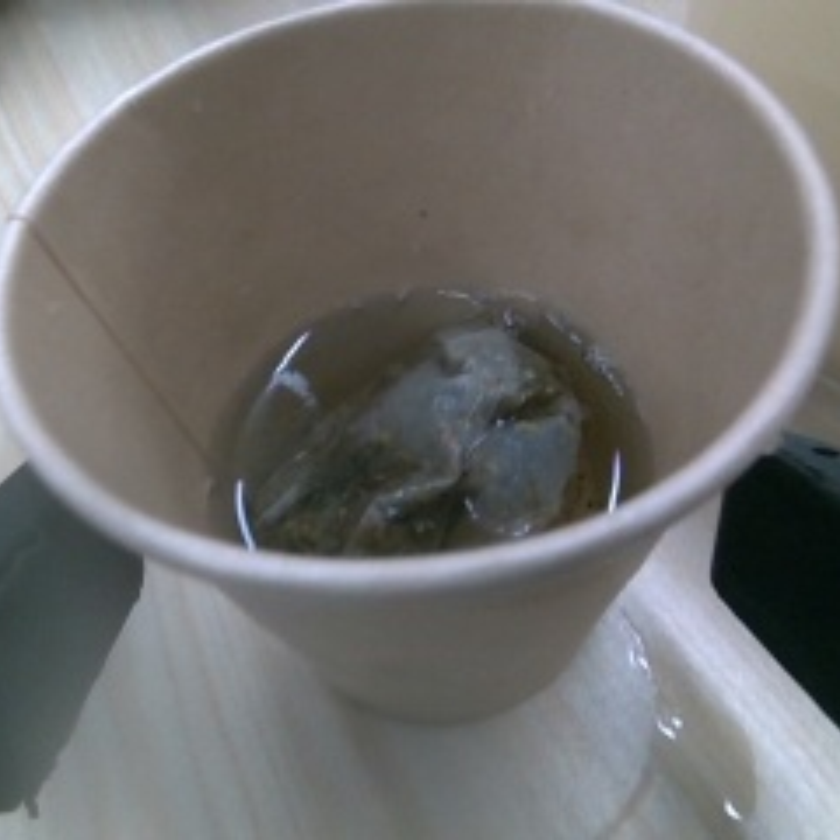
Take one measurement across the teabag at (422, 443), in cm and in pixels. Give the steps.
True size: about 4.0 cm
Endpoints: (274, 469), (578, 416)
Size in the image = sqrt((578 - 274)^2 + (469 - 416)^2) = 309 px
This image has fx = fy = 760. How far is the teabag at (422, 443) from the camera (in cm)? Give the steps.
Depth = focal length * true size / size in the image = 760 * 4.0 / 309 = 9.8 cm
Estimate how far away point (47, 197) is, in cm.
7.6
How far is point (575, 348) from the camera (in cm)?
10.7
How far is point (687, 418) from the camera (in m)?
0.088
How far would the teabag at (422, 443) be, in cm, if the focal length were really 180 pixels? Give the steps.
Depth = focal length * true size / size in the image = 180 * 4.0 / 309 = 2.3 cm
